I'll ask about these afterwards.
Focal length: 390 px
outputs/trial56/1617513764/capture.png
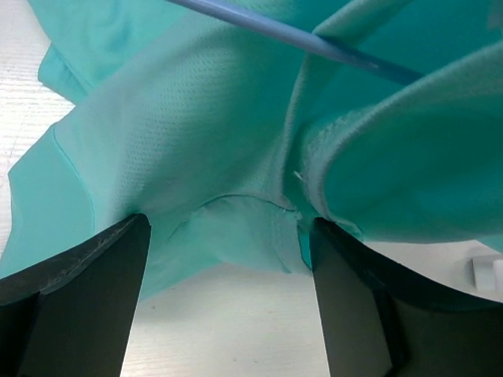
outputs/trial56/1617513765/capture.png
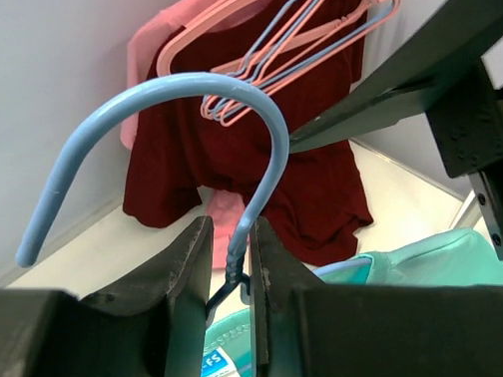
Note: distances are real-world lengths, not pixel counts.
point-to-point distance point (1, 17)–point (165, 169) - 281 millimeters.
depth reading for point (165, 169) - 597 millimeters.
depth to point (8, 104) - 486 millimeters.
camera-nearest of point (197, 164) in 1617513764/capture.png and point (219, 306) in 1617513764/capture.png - Point (197, 164) in 1617513764/capture.png.
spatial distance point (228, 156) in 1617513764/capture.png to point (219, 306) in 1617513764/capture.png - 209 millimeters.
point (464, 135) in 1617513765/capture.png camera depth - 181 millimeters.
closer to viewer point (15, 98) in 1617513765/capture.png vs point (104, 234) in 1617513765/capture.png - Point (15, 98) in 1617513765/capture.png.
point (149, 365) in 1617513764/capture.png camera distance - 299 millimeters.
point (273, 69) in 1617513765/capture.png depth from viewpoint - 583 millimeters.
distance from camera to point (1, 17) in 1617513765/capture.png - 424 millimeters.
